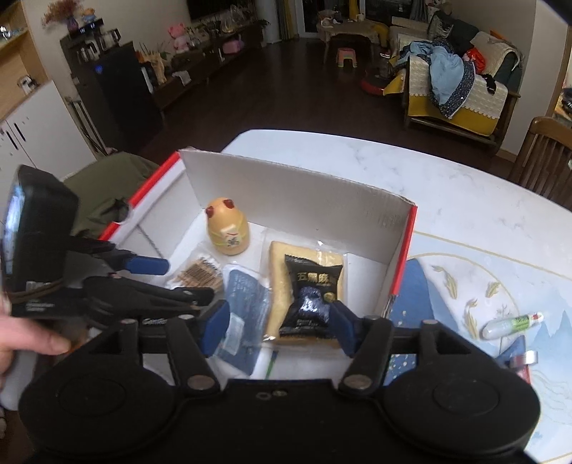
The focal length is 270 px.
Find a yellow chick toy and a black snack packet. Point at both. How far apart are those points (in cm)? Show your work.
Yellow chick toy: at (227, 224), depth ≈ 28.8 cm
Black snack packet: at (314, 282), depth ≈ 23.4 cm
Difference in the image plane ≈ 10.5 cm
Depth difference = 28.8 − 23.4 = 5.4 cm
Total distance = √(difference in the image plane² + depth difference²) = √(10.5² + 5.4²) = 11.8 cm
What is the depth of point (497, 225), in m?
0.316
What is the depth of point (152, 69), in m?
1.826
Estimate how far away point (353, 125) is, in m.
1.747
